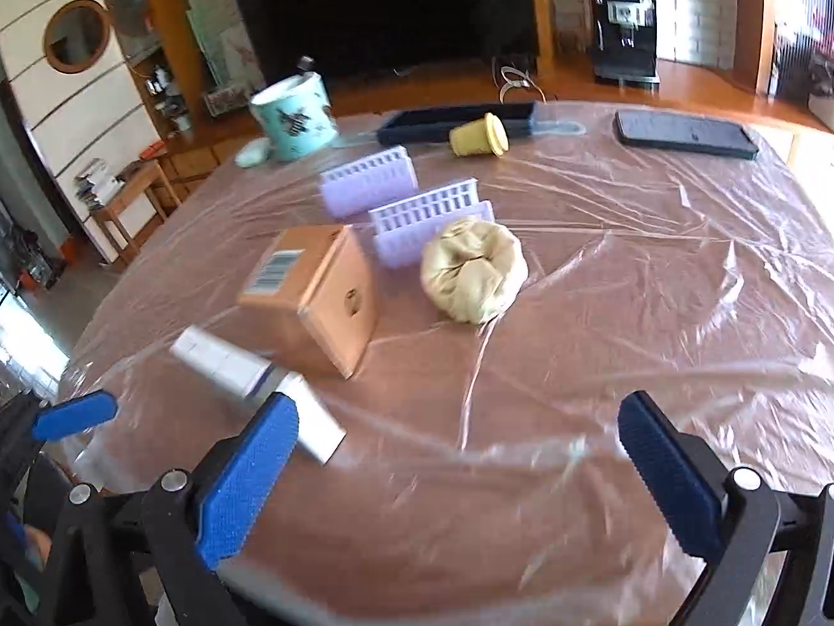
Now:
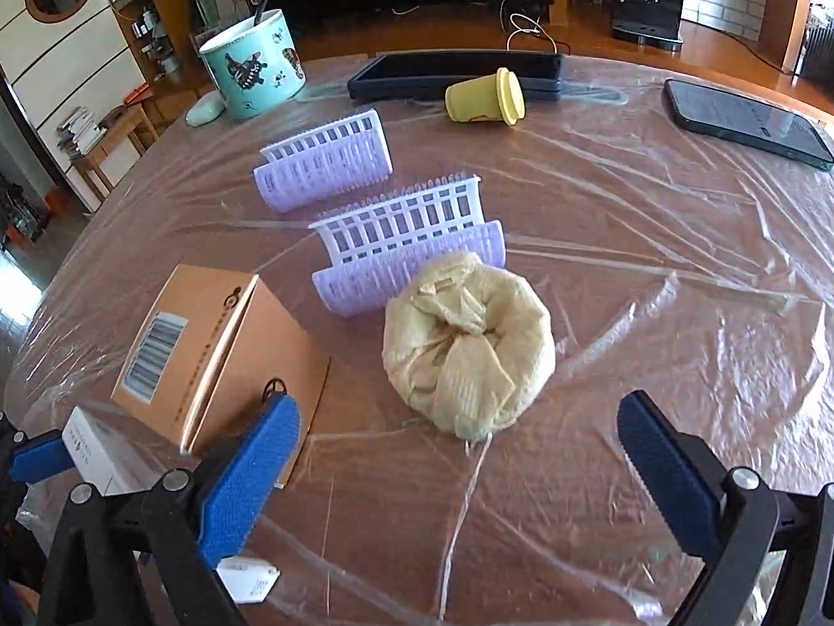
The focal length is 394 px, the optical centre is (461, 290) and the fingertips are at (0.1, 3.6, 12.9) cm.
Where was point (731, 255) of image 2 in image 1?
[656, 219]
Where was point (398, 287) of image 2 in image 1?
[429, 239]
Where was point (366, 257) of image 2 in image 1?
[405, 229]
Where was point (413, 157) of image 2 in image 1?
[429, 181]
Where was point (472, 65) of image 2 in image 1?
[469, 114]
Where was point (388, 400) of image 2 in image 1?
[423, 314]
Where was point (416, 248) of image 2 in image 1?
[438, 221]
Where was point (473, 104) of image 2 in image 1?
[470, 141]
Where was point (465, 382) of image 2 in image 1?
[472, 281]
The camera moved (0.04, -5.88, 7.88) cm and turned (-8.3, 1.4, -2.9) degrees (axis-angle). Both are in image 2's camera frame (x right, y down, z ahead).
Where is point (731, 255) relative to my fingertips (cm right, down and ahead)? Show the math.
Same point in image 1: (656, 219)
Lens distortion: large, but it has little effect on this depth
Without the rotation = (656, 219) rotated by (8.3, -1.4, 2.9) degrees = (656, 169)
Shift in y = 169 - 255 = -86 px
Pixels from centre = 169 - 290 = -121 px
Depth = (focal length · move down - pixels from centre · move ahead) / shift = (394 · (-5.88) - (-121) · 7.88) / (-86) = (-2316.72 - (-953.48)) / (-86) = -1363.24 / (-86) = 15.9 cm
Right of the camera ≈ 13.2 cm
Down from the camera ≈ -1.7 cm
From the fingertips = (right, down, depth) - fingertips = (13.2, -1.7, 15.9) - (0.1, 3.6, 12.9) = (13.1, -5.3, 3.0) cm
If I closed now, would that point be between the fingertips? no
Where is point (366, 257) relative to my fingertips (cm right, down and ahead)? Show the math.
Same point in image 1: (405, 229)
Lens distortion: small
Without the rotation = (405, 229) rotated by (8.3, -1.4, 2.9) degrees = (398, 165)
Shift in y = 165 - 257 = -92 px
Pixels from centre = 165 - 290 = -125 px
Depth = (focal length · move down - pixels from centre · move ahead) / shift = (394 · (-5.88) - (-125) · 7.88) / (-92) = (-2316.72 - (-985)) / (-92) = -1331.72 / (-92) = 14.5 cm
Right of the camera = (x - centre x) · depth / focal length = (366 - 461) · 14.5 / 394 = -3.5 cm
Down from the camera = (y - centre y) · depth / focal length = (257 - 290) · 14.5 / 394 = -1.2 cm
From the fingertips = (right, down, depth) - fingertips = (-3.5, -1.2, 14.5) - (0.1, 3.6, 12.9) = (-3.6, -4.8, 1.6) cm
If I closed now, would that point be between the fingertips? no
